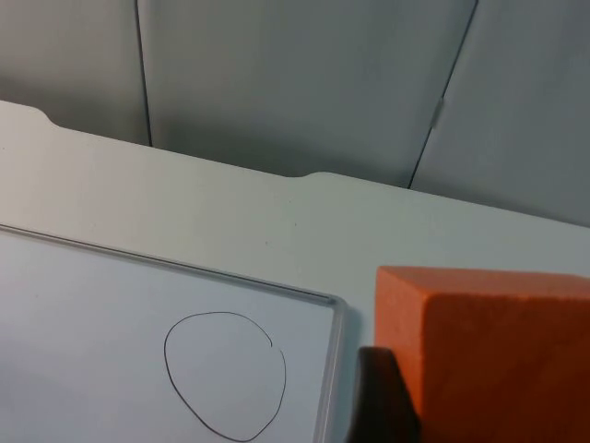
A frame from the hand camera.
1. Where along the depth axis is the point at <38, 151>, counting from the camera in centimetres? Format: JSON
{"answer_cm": 75.7}
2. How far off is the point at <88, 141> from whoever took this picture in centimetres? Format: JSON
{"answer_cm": 78.5}
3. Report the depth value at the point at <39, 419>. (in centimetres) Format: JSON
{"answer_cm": 51.2}
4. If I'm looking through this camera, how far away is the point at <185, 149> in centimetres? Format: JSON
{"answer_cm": 86.7}
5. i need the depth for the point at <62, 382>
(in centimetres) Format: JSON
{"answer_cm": 53.8}
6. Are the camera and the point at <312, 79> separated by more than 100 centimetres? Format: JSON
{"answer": false}
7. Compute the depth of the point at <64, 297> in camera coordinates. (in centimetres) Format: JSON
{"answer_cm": 60.2}
